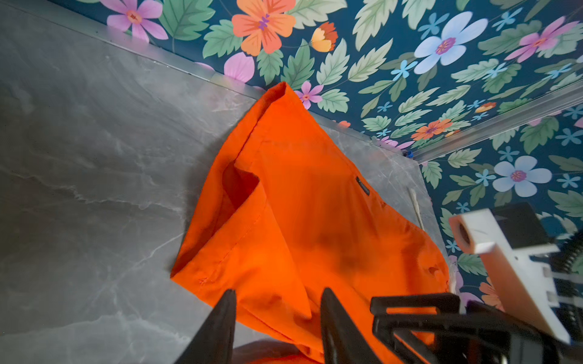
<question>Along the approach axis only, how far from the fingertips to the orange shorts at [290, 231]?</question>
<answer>Roughly 140mm.</answer>
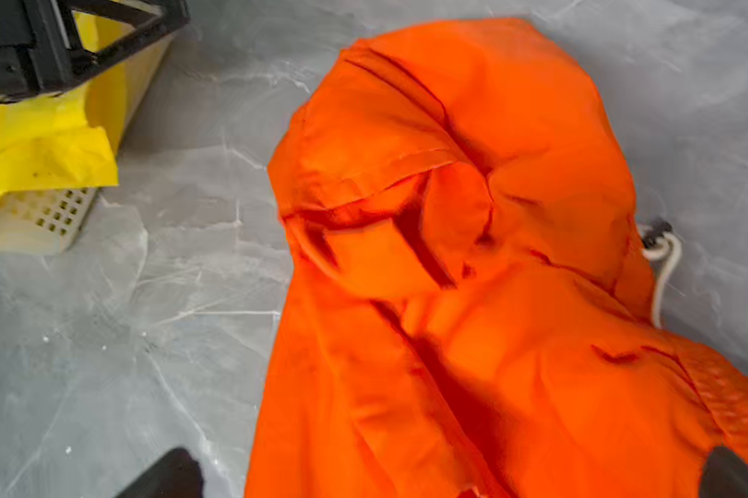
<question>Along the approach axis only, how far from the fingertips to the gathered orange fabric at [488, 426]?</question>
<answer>Roughly 142mm.</answer>
